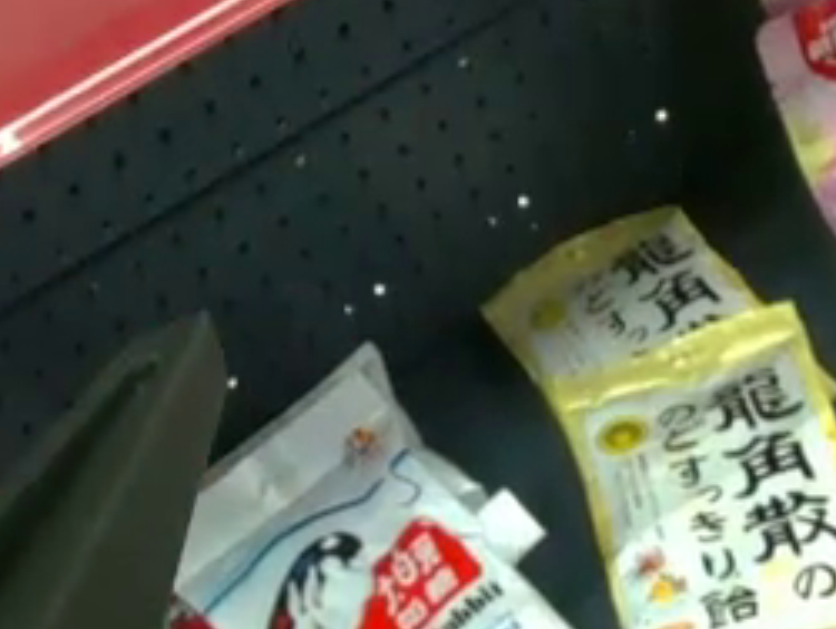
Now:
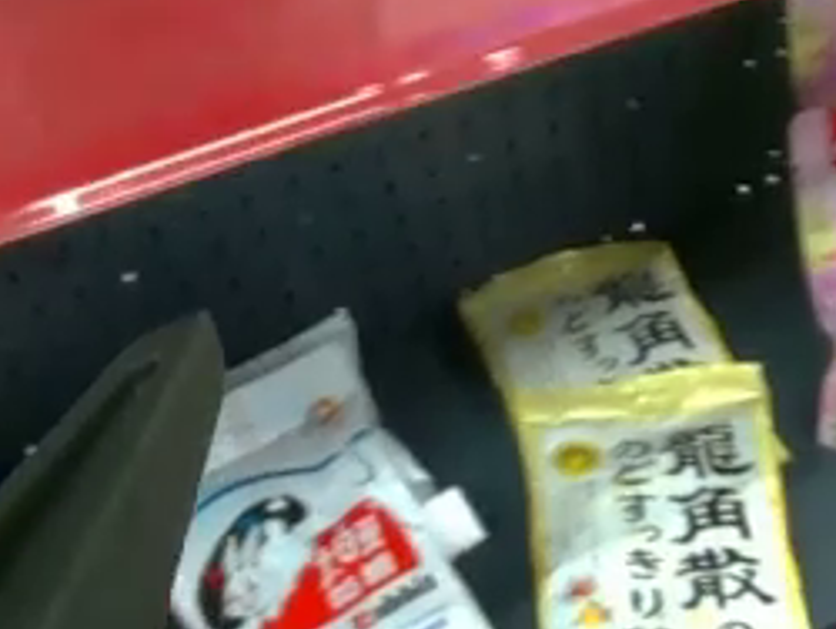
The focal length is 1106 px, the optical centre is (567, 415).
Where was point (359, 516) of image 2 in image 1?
[413, 537]
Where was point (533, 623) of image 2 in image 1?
[608, 609]
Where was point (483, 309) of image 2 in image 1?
[504, 311]
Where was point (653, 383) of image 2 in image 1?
[687, 343]
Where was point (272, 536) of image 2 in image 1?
[331, 574]
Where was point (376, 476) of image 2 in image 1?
[423, 494]
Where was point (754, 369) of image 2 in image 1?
[786, 308]
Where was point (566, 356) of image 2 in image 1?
[595, 337]
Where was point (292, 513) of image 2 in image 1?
[346, 548]
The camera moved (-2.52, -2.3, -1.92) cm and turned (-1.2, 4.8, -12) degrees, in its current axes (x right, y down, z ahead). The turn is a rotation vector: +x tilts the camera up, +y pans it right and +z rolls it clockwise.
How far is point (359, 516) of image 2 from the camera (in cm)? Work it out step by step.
In image 1: (413, 537)
Lens distortion: small
Corrected for the turn = (413, 537) rotated by (1.2, -4.8, 12) degrees = (298, 471)
Disparity in x = 298 - 359 = -61 px
Pixels from centre = 298 - 567 = -269 px
Depth = (focal length * move right - pixels from centre * move ahead) / disparity = (1106 * (-2.52) - (-269) * (-1.92)) / (-61) = (-2787.12 - 516.48) / (-61) = -3303.6 / (-61) = 54.2 cm
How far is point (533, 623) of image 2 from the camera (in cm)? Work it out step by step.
In image 1: (608, 609)
Lens distortion: small
Corrected for the turn = (608, 609) rotated by (1.2, -4.8, 12) degrees = (477, 580)
Disparity in x = 477 - 533 = -56 px
Pixels from centre = 477 - 567 = -90 px
Depth = (focal length * move right - pixels from centre * move ahead) / disparity = (1106 * (-2.52) - (-90) * (-1.92)) / (-56) = (-2787.12 - 172.8) / (-56) = -2959.92 / (-56) = 52.9 cm
